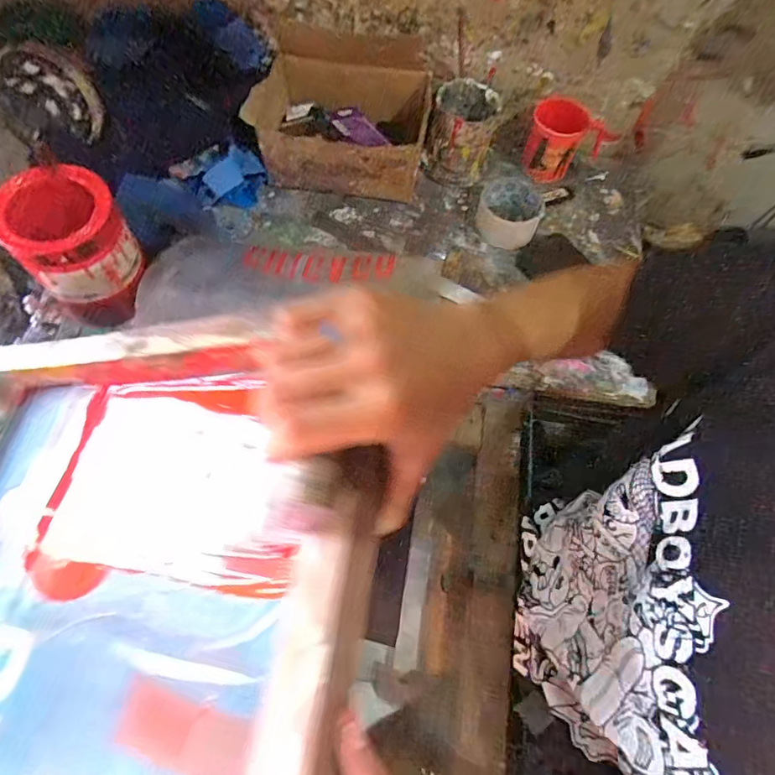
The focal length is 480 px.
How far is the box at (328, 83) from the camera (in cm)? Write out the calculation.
Endpoints: (246, 98), (427, 124)
Physical span ≈ 24.8 cm
Span in the image = sqrt((427 - 246)^2 + (124 - 98)^2) = 183 px
Distance = focal length * physical span / span in the image = 480 * 24.8 / 183 = 65.0 cm
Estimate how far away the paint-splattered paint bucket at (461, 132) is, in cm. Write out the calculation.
Endpoints: (473, 79), (450, 184)
Physical span ≈ 15.0 cm
Span in the image = sqrt((473 - 450)^2 + (184 - 79)^2) = 107 px
Distance = focal length * physical span / span in the image = 480 * 15.0 / 107 = 67.3 cm
